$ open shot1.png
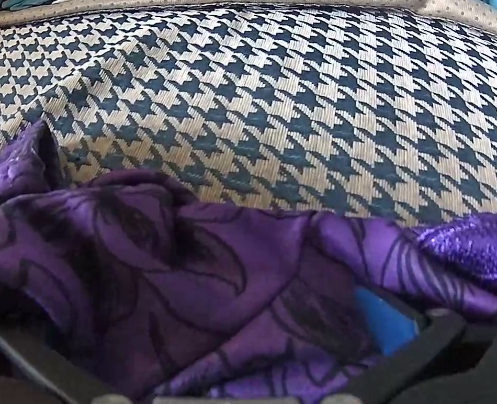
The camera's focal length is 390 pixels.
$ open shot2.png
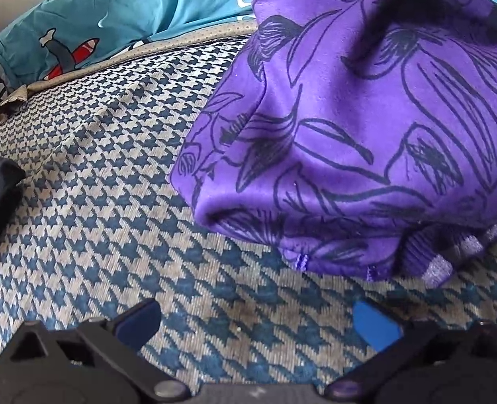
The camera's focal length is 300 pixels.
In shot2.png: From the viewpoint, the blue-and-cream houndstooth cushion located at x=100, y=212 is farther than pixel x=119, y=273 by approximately 4 cm.
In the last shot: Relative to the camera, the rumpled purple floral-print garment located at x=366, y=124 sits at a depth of 11 cm.
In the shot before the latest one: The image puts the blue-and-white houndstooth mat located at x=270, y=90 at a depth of 23 cm.
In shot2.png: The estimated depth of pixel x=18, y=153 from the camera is 31 cm.
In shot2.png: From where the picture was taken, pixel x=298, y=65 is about 14 cm away.
